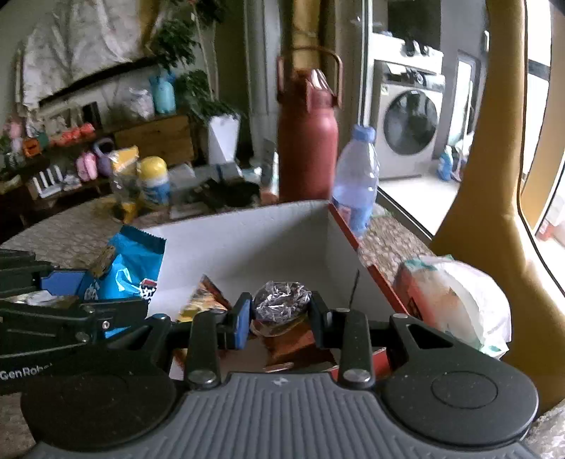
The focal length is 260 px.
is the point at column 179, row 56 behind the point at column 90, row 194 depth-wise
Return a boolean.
False

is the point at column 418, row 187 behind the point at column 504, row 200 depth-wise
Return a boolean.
True

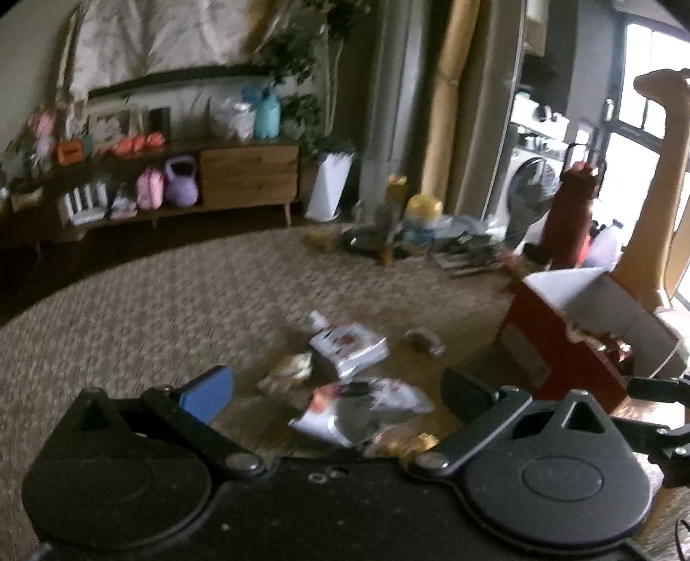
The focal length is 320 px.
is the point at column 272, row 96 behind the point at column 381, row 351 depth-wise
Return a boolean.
True

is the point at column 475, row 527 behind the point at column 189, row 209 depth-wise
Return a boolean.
False

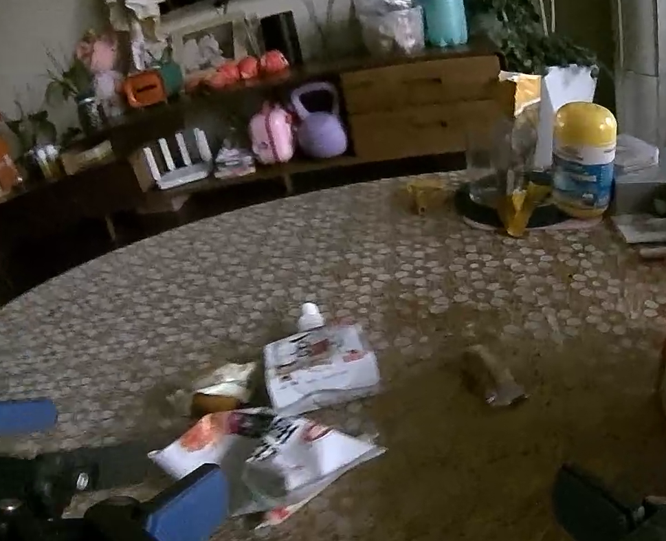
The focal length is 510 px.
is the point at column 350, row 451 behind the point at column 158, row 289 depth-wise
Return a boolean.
False

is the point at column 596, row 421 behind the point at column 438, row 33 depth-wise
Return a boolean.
False

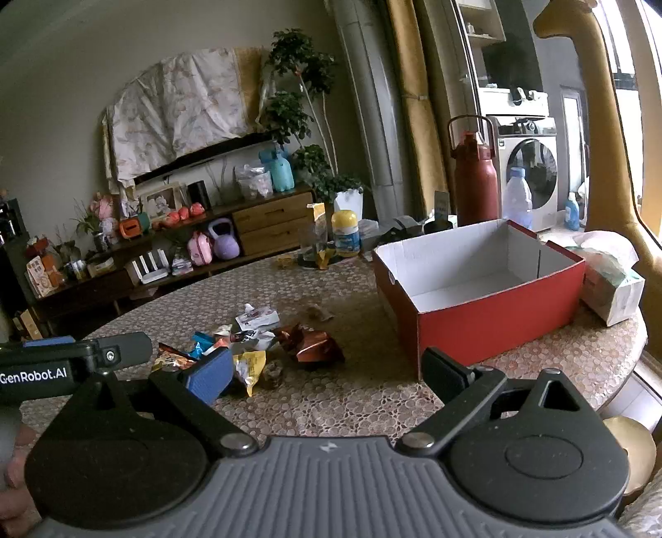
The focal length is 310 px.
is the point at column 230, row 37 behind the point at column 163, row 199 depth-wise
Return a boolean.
False

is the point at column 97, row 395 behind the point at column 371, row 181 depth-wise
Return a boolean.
False

